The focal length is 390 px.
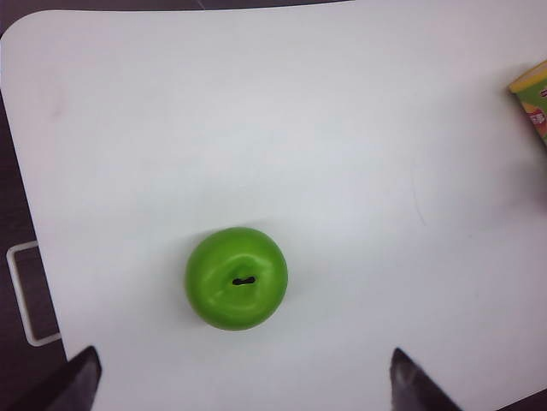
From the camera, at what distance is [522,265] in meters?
0.406

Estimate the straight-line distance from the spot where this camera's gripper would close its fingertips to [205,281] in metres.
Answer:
0.184

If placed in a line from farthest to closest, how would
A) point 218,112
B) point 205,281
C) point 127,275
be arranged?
point 218,112, point 127,275, point 205,281

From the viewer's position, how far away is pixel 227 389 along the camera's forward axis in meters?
0.334

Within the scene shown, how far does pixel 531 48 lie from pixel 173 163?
0.406 meters

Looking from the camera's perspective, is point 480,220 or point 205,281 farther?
point 480,220

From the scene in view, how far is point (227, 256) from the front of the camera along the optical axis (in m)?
0.278

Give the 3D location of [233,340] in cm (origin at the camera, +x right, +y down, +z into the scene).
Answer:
(-4.1, 11.6, 33.8)

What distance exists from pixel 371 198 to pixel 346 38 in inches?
6.26

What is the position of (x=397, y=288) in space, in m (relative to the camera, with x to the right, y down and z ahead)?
(0.112, 0.079, 0.375)

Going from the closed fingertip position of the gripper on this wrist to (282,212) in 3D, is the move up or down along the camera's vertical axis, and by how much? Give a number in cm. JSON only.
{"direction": "up", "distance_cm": 3.2}

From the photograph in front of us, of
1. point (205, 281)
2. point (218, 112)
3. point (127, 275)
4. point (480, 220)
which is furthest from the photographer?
point (480, 220)

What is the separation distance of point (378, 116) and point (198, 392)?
30.2 cm

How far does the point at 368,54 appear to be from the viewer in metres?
0.388

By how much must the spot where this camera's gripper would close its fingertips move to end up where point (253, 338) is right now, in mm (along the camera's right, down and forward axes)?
(-15, 78, 247)

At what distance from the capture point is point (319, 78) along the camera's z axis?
37.5 centimetres

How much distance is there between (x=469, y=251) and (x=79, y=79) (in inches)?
15.64

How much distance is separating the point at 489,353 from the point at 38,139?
0.458 m

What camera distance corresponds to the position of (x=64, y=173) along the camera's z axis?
1.049 ft

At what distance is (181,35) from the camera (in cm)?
35.0

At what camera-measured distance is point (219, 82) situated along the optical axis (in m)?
0.354

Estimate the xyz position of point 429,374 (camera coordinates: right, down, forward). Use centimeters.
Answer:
(14.3, 16.1, 37.4)

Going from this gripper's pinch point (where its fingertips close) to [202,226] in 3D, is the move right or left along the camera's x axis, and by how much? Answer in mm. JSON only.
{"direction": "left", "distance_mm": 60}

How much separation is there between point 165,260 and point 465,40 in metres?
0.377

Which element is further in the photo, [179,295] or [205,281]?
[179,295]

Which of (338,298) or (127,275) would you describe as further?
(338,298)

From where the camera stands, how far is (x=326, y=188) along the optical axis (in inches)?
14.47
